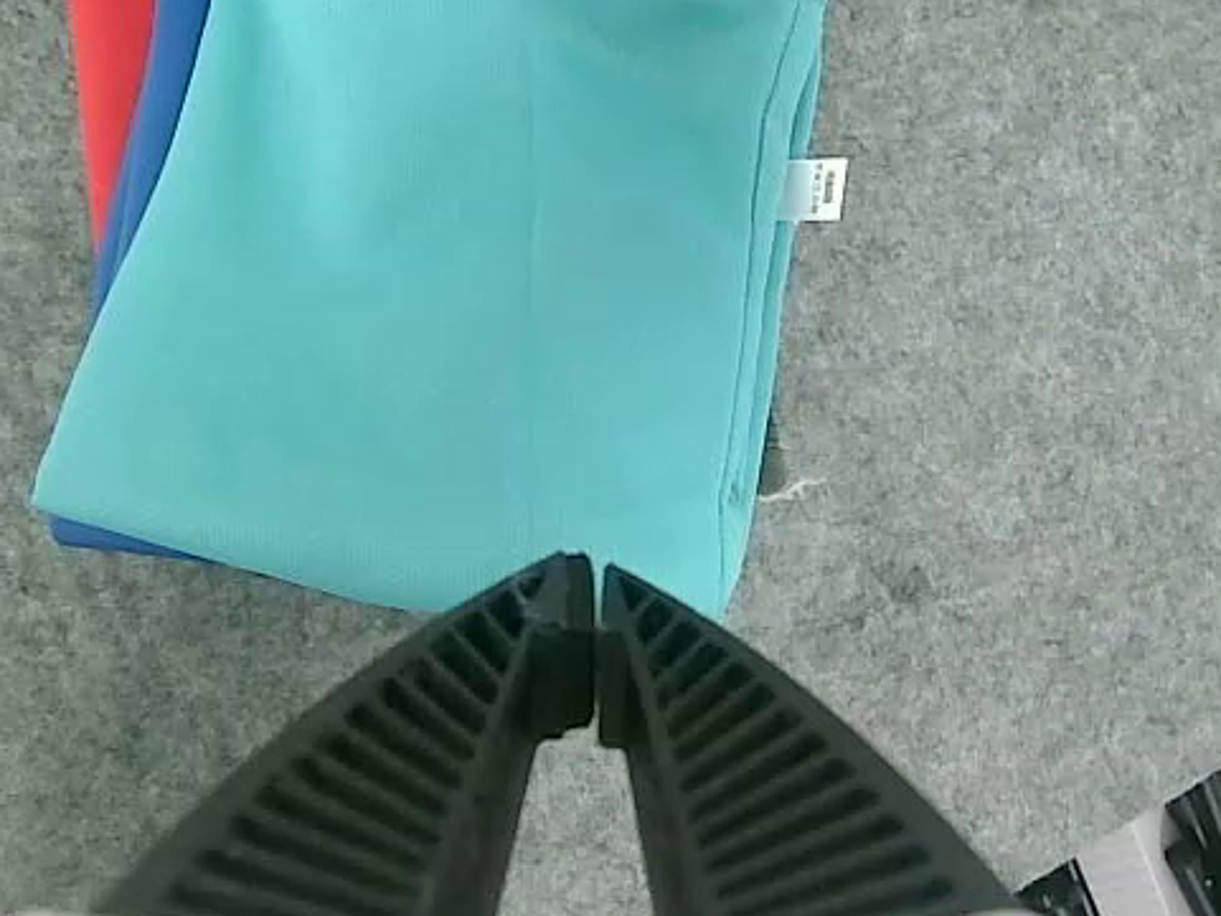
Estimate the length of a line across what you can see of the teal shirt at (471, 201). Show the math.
Physical span ≈ 14.7 cm
Edge pixels: (132, 135), (787, 264)
Span in pixels = √((787 − 132)² + (264 − 135)²) = 668 px
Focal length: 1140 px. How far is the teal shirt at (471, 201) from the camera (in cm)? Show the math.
Depth = focal length × physical span / span in pixels = 1140 × 14.7 / 668 = 25.1 cm
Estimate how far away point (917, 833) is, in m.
0.09
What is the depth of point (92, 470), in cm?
23.0
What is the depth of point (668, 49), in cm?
24.1
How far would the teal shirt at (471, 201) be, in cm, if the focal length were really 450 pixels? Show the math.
Depth = focal length × physical span / span in pixels = 450 × 14.7 / 668 = 9.9 cm
